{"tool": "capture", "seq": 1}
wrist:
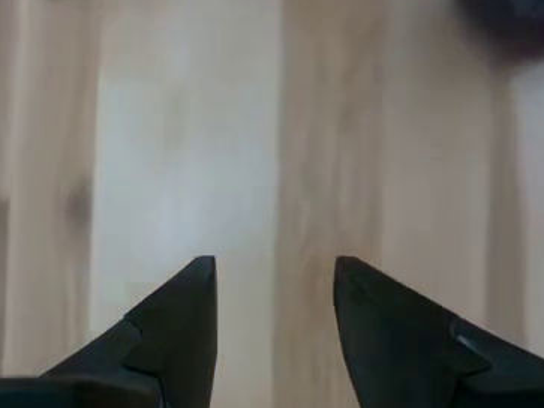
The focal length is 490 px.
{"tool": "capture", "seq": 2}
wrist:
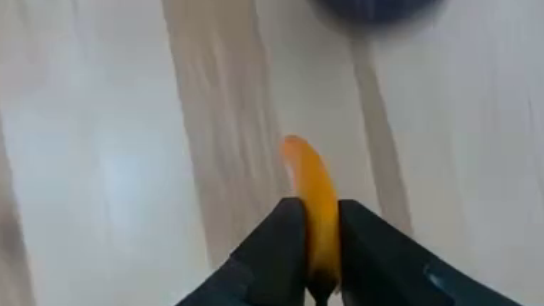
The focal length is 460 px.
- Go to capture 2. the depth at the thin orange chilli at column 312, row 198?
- 11 centimetres
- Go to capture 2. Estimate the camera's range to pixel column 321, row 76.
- 24 centimetres
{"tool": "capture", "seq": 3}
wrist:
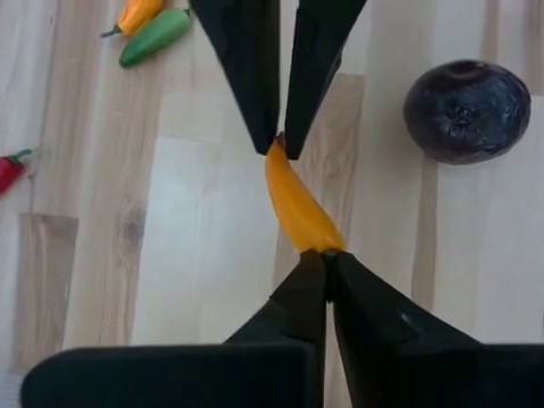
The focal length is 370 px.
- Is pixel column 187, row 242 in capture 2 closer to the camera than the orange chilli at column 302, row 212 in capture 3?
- no
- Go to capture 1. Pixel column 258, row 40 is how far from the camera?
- 22 centimetres
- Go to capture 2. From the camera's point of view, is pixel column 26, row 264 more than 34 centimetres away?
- no
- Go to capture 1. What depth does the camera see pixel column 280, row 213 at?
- 22 centimetres
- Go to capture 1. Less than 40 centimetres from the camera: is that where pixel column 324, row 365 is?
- yes
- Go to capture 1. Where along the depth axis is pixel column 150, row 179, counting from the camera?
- 22 centimetres
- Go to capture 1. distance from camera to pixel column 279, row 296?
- 22 centimetres
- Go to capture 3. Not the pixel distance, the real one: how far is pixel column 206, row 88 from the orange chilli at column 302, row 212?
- 16 centimetres
